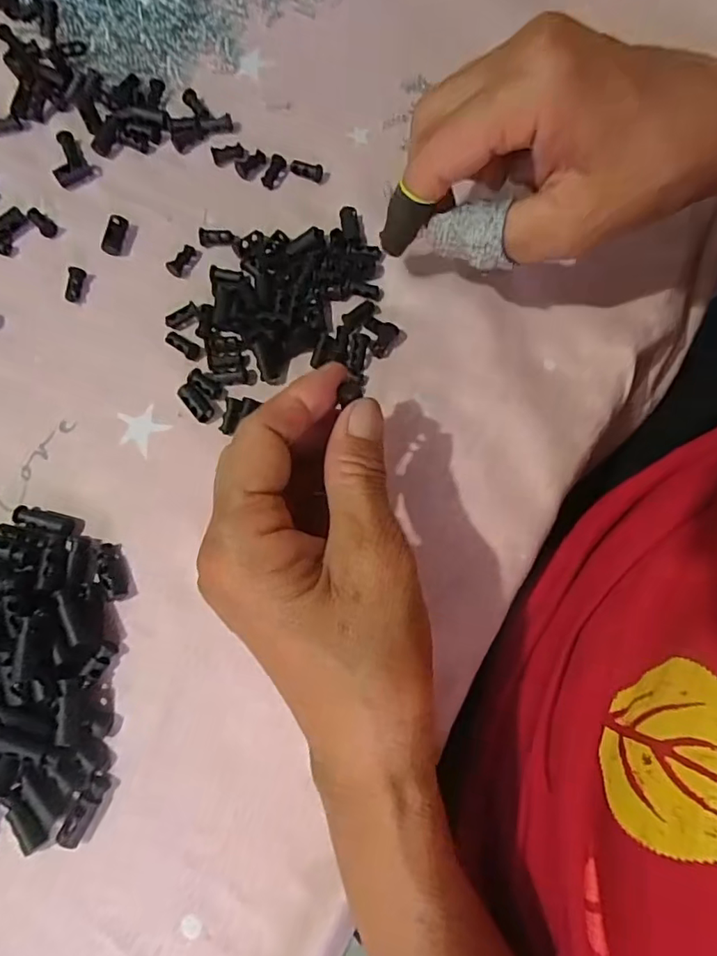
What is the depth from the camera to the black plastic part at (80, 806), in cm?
21.2
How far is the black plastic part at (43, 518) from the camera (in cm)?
24.2
